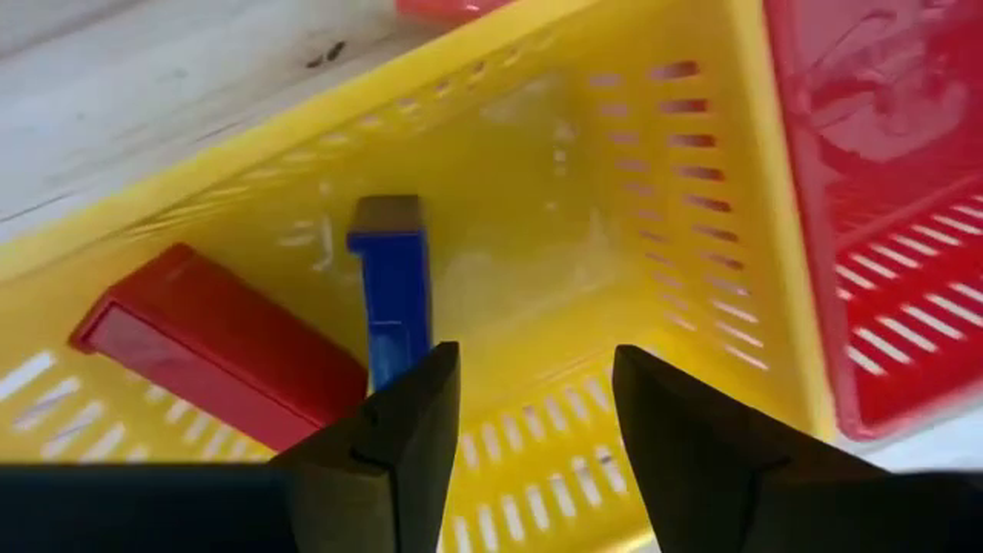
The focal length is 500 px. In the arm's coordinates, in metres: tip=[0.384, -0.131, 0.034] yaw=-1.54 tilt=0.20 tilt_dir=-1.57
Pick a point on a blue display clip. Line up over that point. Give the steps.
Blue display clip: at (387, 235)
Where the gripper would land: (500, 291)
Error right in the picture ≈ -0.031 m
Error up in the picture ≈ 0.027 m
Picture right, in the arm's axes = (cos(yaw), sin(yaw)) = (cos(-1.54), sin(-1.54)) = (0.031, -1.000)
Picture up, in the arm's axes = (-sin(yaw), cos(yaw)) = (1.000, 0.031)
Move = error right × picture right + error up × picture up = -0.031 × (0.031, -1.000) + 0.027 × (1.000, 0.031) = (0.026, 0.032) m
Target = tip + move = (0.384, -0.131) + (0.026, 0.032) = (0.410, -0.099) m
Length of the move = √(0.026² + 0.032²) = 0.041 m
Lined up already (within 0.02 m)? 0.041 ≥ 0.02, so no
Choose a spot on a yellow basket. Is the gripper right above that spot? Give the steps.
Yellow basket: at (575, 125)
Where the gripper would land: (500, 291)
Error right in the picture ≈ 0.019 m
Error up in the picture ≈ 0.047 m
Picture right, in the arm's axes = (cos(yaw), sin(yaw)) = (cos(-1.54), sin(-1.54)) = (0.031, -1.000)
Picture up, in the arm's axes = (-sin(yaw), cos(yaw)) = (1.000, 0.031)
Move = error right × picture right + error up × picture up = 0.019 × (0.031, -1.000) + 0.047 × (1.000, 0.031) = (0.048, -0.018) m
Target = tip + move = (0.384, -0.131) + (0.048, -0.018) = (0.432, -0.149) m
Length of the move = √(0.048² + (-0.018)²) = 0.051 m
Lined up (within 0.02 m)? 0.051 ≥ 0.02, so no
